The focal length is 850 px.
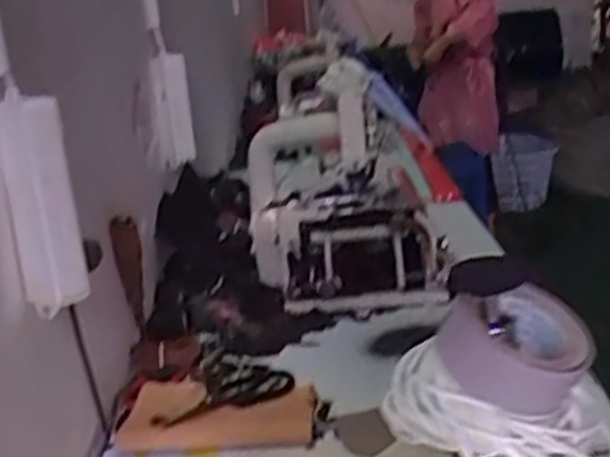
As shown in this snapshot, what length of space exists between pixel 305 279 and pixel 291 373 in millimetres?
208

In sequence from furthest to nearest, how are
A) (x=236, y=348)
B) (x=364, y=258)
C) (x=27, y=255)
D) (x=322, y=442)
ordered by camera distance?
1. (x=364, y=258)
2. (x=236, y=348)
3. (x=322, y=442)
4. (x=27, y=255)

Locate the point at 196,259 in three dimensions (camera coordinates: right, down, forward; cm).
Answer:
(-17.3, 5.0, 134.2)

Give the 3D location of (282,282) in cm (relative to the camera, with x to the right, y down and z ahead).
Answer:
(-3.2, 7.8, 121.9)

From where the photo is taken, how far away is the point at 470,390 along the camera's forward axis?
273mm

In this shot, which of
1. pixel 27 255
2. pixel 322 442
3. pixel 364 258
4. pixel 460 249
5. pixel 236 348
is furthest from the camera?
pixel 460 249

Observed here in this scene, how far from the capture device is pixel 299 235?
1204 mm

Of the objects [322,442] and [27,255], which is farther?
[322,442]

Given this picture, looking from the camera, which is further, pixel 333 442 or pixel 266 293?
pixel 266 293

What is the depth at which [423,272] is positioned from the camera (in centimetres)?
120.6

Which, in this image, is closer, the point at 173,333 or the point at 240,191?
the point at 173,333

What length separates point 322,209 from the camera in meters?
1.23

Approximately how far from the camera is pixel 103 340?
1036 mm

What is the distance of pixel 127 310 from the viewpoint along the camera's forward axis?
1.09 metres

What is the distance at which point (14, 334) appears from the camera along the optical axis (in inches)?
29.84

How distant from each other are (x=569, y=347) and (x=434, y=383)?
0.152 feet

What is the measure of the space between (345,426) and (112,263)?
13.54 inches

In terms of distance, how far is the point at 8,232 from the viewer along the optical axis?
67.9 cm

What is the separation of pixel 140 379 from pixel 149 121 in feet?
1.32

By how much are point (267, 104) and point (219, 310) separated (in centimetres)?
177.0

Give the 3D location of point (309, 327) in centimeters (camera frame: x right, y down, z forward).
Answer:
(0.6, 13.7, 117.3)

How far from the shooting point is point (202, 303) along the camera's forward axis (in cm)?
118.8

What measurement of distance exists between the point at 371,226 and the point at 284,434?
1.363ft
